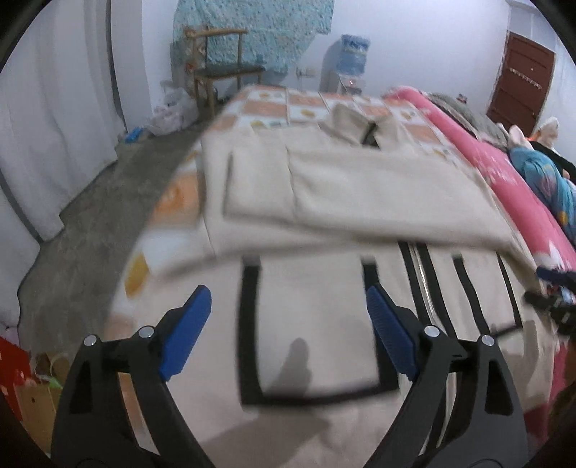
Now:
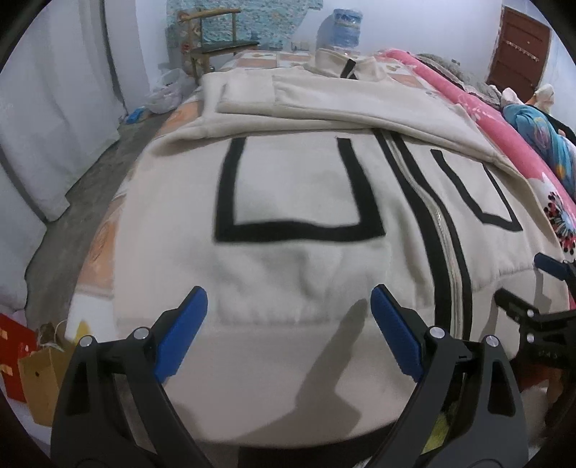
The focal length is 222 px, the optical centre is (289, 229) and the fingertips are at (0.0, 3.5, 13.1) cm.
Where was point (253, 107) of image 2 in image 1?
[267, 212]
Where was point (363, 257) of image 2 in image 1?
[378, 414]
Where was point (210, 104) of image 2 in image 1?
[215, 197]
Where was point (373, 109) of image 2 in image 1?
[400, 209]
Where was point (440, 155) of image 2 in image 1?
[461, 263]
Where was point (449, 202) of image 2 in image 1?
[461, 325]
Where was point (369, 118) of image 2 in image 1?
[397, 227]
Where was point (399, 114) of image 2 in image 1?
[425, 212]
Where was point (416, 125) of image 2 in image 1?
[444, 229]
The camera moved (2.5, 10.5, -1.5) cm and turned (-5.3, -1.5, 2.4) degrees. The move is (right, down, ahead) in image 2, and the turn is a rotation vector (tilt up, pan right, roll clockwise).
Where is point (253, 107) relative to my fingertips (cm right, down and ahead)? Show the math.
Same point in image 1: (267, 212)
Lens distortion: too large to triangulate
Depth by eye ~ 23.0 cm
Right of the camera ~ -4.2 cm
Down from the camera ~ -14.3 cm
From the fingertips = (right, down, depth) - fingertips = (-4.2, -14.3, 23.0) - (0.0, 3.5, 13.1) = (-4.2, -17.8, 9.9) cm
Between the fingers? no
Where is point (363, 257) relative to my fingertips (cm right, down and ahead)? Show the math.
Same point in image 1: (378, 414)
Lens distortion: too large to triangulate
Depth by eye ~ 13.9 cm
Right of the camera ~ 4.9 cm
Down from the camera ~ 1.9 cm
From the fingertips = (right, down, depth) - fingertips = (4.9, 1.9, 13.9) - (0.0, 3.5, 13.1) = (4.9, -1.6, 0.8) cm
Between the fingers? maybe
